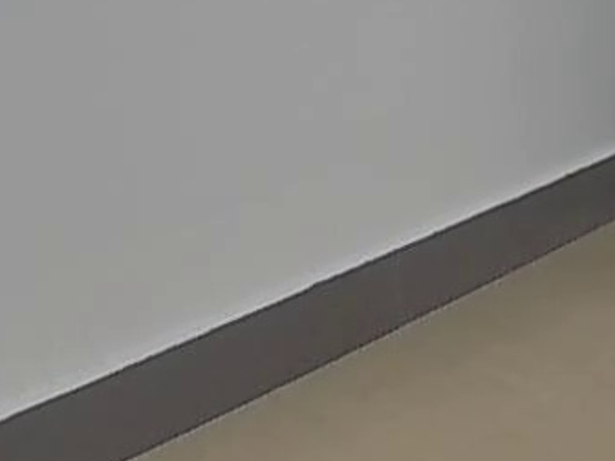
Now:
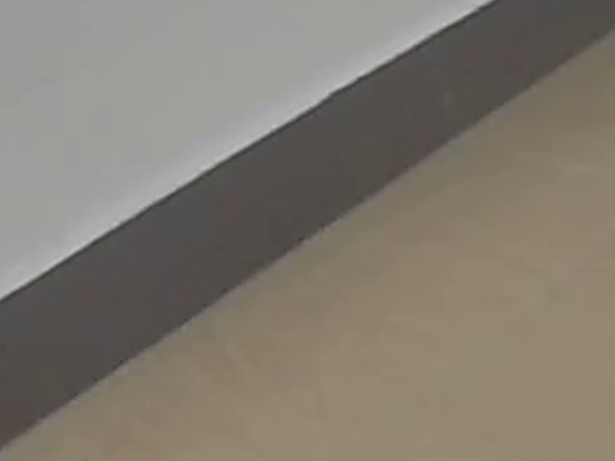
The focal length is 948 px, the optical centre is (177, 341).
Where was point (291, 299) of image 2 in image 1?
[261, 431]
